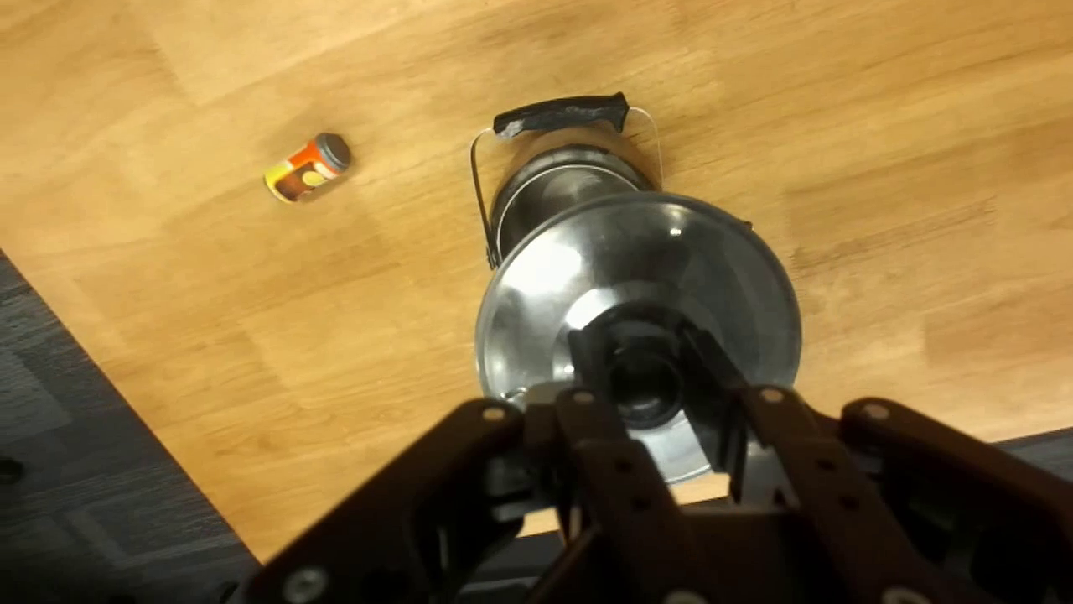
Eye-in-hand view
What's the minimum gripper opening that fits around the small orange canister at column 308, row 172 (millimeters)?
26 mm

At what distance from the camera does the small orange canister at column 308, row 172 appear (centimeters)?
41 cm

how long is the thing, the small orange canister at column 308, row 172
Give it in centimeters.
6 cm

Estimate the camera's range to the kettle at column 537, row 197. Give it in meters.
0.36 m

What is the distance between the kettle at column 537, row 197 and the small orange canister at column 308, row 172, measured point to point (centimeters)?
16 cm

